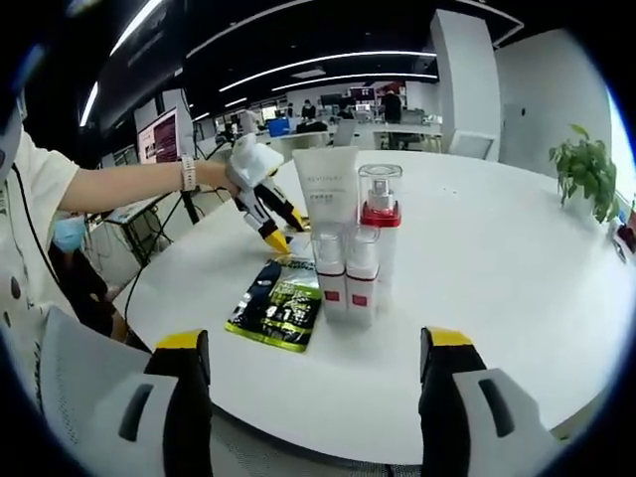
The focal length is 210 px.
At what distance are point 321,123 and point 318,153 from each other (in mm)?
2562

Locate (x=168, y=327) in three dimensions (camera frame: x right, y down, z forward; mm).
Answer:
(-227, 137, 246)

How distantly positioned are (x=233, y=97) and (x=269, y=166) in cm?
586.0

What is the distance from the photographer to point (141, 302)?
11.58 inches

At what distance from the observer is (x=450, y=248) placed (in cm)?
30.4

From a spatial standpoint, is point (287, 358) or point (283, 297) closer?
point (287, 358)

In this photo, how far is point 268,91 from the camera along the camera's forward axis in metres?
4.407

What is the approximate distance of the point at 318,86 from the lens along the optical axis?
439.6 cm

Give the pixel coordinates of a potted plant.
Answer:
(585, 175)

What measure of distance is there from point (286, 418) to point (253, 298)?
0.570 ft

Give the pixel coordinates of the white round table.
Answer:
(517, 287)

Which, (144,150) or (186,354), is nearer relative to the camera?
(186,354)

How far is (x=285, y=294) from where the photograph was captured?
279mm

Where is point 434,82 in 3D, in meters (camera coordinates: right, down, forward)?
(2.987, -3.906, 3.520)

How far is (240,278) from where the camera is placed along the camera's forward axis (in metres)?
0.326

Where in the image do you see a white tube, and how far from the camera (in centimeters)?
[327,194], 18.6 centimeters

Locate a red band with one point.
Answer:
(380, 214)

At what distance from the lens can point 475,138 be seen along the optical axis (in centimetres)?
84.5

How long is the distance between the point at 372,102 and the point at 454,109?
2710 mm

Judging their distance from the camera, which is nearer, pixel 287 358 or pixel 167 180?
pixel 287 358

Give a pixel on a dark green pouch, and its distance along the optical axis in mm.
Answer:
(278, 303), 268 mm

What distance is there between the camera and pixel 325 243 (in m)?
0.180
